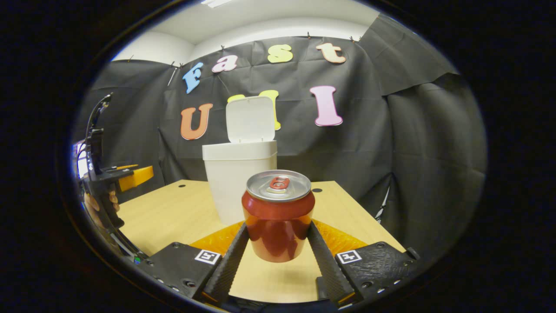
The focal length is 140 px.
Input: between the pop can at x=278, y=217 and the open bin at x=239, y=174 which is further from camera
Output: The open bin
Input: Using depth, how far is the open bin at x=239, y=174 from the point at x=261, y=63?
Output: 98 cm
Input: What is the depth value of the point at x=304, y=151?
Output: 80 cm
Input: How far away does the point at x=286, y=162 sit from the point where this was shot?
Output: 83 cm
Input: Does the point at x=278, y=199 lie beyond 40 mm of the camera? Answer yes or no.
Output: Yes
